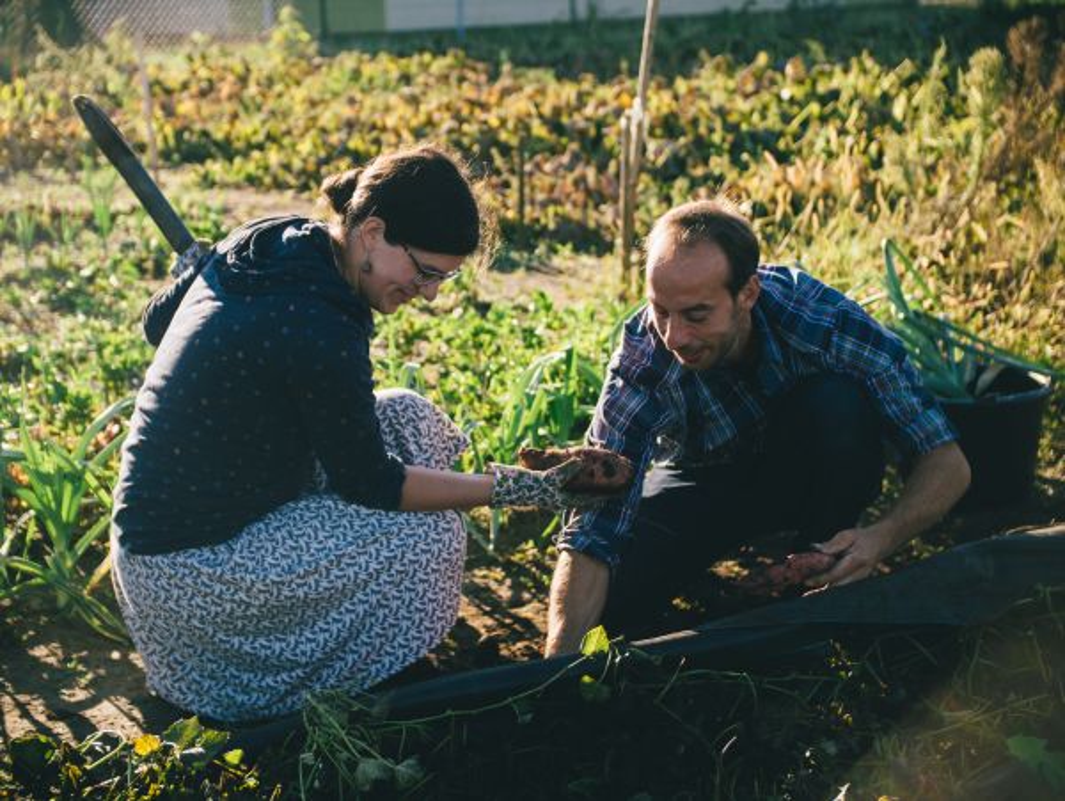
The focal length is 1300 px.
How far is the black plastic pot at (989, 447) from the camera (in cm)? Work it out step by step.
Edges: (1004, 365), (1004, 506)
Real size ≈ 36.9 cm
Apparent size = 506 - 365 = 141 px
Distance = focal length · real size / apparent size = 1300 · 36.9 / 141 = 340.2 cm
